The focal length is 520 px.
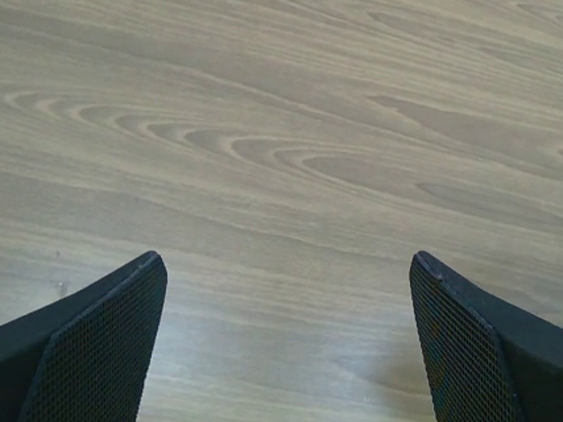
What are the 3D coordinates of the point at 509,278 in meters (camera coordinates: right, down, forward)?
(0.181, 0.054, 0.402)

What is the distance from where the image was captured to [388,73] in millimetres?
454

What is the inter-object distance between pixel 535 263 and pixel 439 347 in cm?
33.9

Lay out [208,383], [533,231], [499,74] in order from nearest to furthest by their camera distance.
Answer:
1. [208,383]
2. [533,231]
3. [499,74]

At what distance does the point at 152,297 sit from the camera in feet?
0.460

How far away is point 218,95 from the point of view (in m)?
0.411

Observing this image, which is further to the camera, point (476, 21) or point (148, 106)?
point (476, 21)

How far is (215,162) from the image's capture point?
388 mm

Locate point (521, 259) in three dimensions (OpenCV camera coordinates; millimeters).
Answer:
(195, 39, 411)

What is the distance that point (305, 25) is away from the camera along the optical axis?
45.4 centimetres

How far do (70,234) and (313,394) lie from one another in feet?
0.632

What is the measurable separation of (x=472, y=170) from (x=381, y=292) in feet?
0.465

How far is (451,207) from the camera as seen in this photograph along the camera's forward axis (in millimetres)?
415

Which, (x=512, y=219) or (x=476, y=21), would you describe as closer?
(x=512, y=219)

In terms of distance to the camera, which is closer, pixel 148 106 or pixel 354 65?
pixel 148 106

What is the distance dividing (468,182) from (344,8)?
0.197 m

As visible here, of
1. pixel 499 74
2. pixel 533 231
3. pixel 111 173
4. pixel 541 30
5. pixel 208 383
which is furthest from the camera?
pixel 541 30

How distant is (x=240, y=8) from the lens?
44.7 centimetres

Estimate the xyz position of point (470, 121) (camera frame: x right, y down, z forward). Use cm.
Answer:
(16.9, -8.0, 45.3)

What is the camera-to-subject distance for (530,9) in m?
0.524

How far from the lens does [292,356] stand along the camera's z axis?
348mm

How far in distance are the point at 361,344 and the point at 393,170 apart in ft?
0.469

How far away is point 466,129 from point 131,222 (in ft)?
0.957
